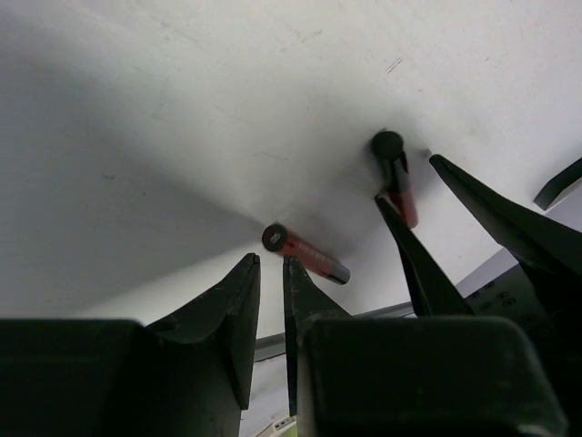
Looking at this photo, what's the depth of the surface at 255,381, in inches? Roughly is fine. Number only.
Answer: 15
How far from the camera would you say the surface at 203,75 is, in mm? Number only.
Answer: 89
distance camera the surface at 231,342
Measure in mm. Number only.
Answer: 77
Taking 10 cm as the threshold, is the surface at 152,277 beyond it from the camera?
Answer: yep
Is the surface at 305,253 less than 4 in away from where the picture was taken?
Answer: nope
